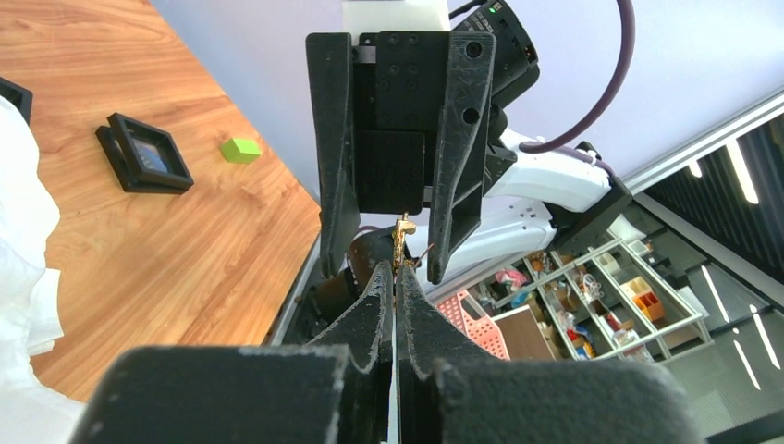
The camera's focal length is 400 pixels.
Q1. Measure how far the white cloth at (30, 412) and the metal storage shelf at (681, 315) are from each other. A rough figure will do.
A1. 5.01 m

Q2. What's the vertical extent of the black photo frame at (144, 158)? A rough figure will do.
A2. 0.03 m

